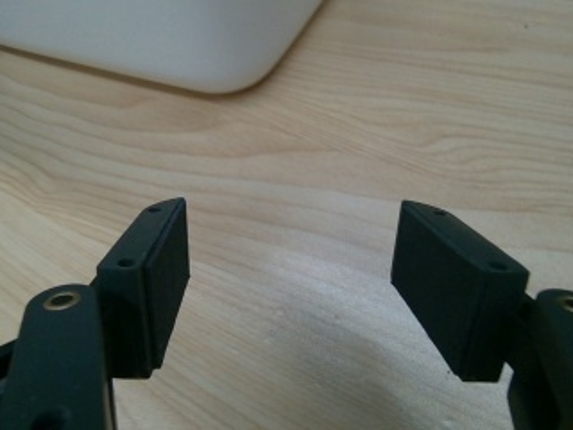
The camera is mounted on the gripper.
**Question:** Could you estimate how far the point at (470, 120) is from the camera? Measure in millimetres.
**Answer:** About 180 millimetres.

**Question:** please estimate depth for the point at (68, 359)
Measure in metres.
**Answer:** About 0.052 metres.

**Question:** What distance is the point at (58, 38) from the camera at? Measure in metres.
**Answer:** About 0.206 metres.

